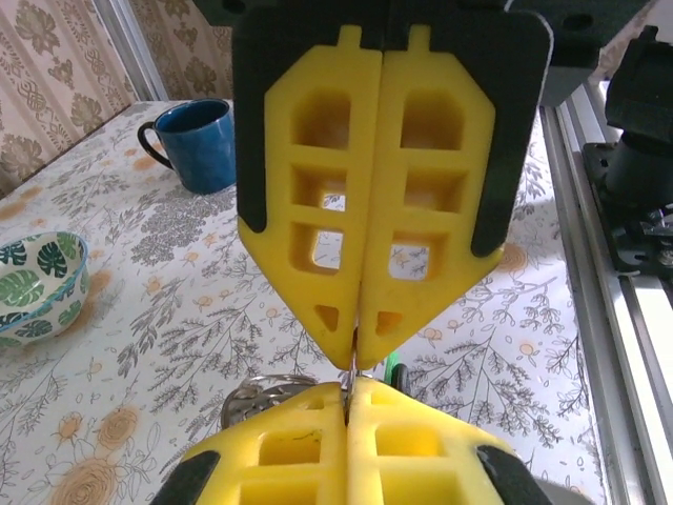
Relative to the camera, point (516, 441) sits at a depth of 9.9 inches.
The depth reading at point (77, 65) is 26.5 inches.
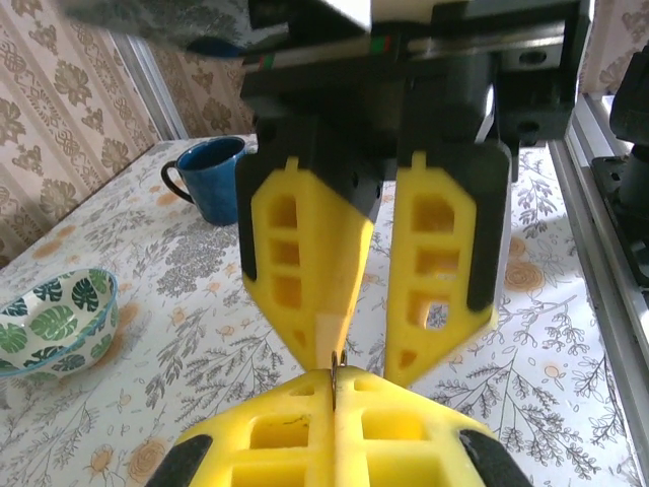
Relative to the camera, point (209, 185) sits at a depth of 18.4 inches.
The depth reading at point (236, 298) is 15.8 inches.
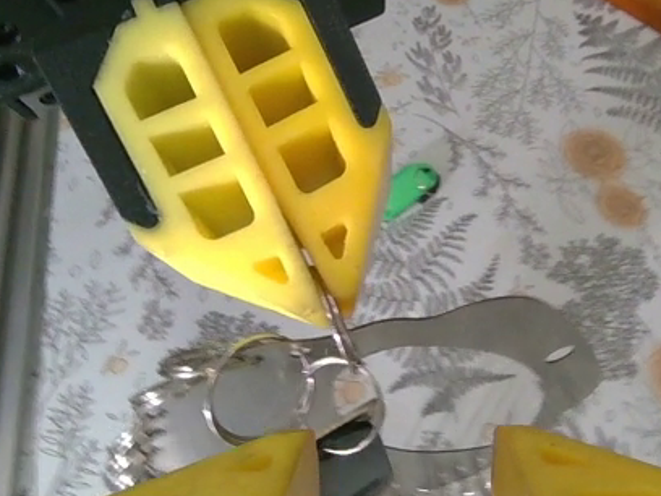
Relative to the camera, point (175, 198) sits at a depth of 4.5 inches.
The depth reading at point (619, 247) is 13.4 inches.
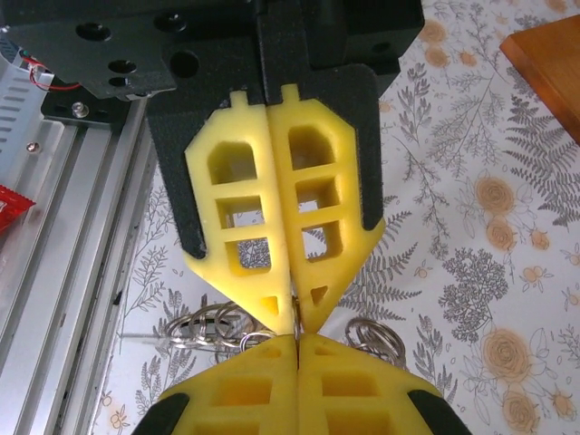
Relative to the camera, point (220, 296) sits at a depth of 10.9 inches.
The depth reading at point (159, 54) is 3.5 inches.
